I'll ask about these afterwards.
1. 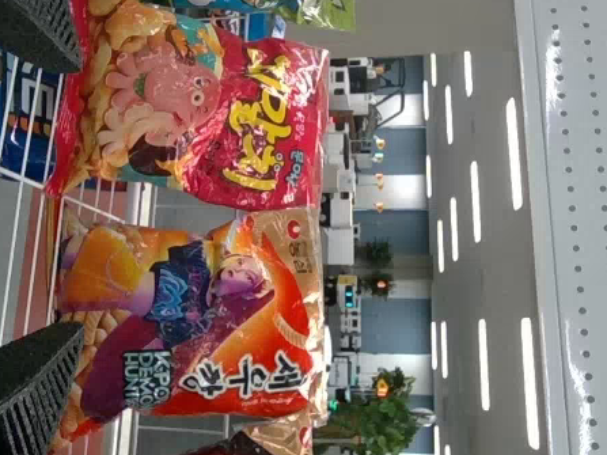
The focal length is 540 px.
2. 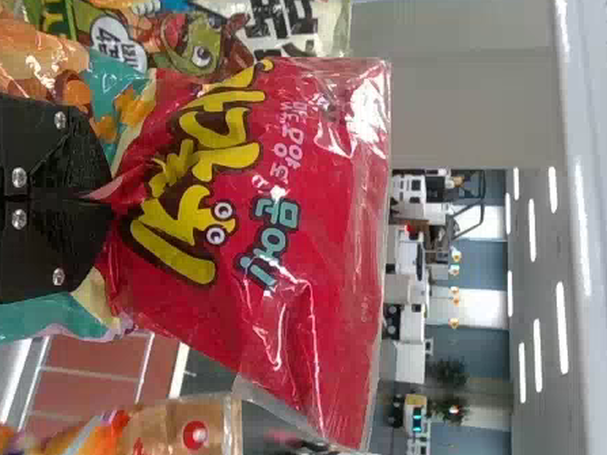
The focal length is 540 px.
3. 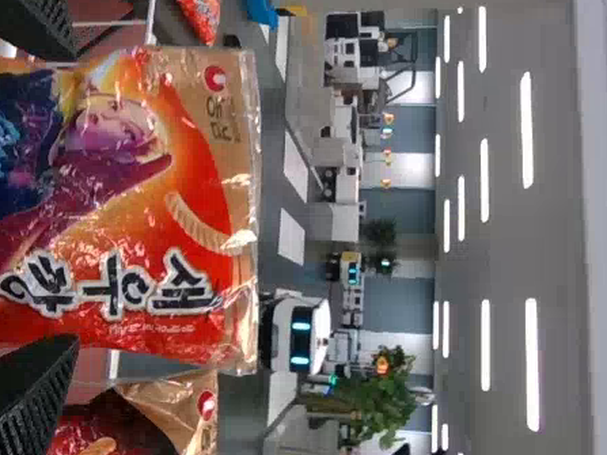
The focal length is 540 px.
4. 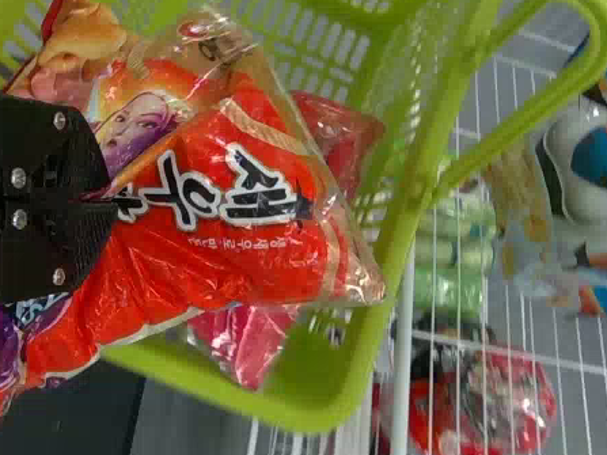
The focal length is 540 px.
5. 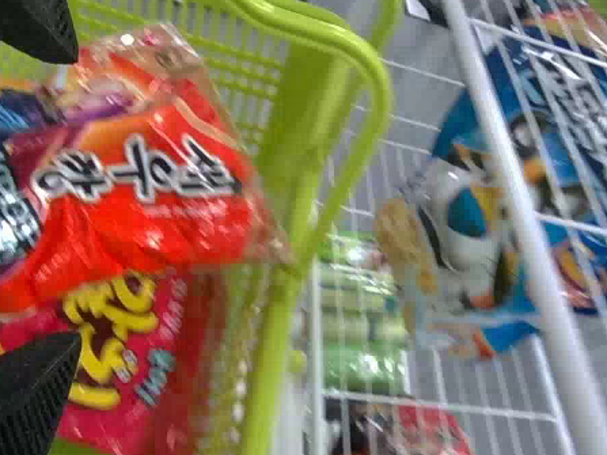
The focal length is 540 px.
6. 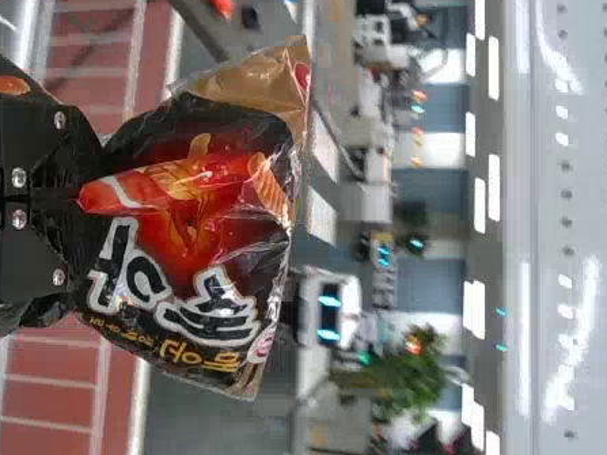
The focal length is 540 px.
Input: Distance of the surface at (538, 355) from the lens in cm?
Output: 30 cm or so.
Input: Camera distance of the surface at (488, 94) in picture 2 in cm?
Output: It's 184 cm away.
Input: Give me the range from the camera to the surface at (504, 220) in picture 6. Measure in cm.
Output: About 31 cm from the camera.
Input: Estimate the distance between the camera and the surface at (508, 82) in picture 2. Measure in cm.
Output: 178 cm.
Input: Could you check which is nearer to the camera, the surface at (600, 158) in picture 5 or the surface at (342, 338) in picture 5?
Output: I'd say the surface at (600, 158) in picture 5.
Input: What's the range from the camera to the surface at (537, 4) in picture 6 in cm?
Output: Approximately 32 cm.
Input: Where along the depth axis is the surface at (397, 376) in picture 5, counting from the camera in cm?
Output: I'd say 76 cm.
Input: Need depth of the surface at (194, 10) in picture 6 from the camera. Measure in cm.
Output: Close to 109 cm.
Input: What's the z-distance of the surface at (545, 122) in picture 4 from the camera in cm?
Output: Its depth is about 47 cm.
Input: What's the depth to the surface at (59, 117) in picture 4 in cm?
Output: Looks like 14 cm.
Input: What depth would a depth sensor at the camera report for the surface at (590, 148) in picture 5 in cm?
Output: Estimated at 42 cm.
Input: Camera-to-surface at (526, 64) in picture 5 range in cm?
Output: Looks like 47 cm.
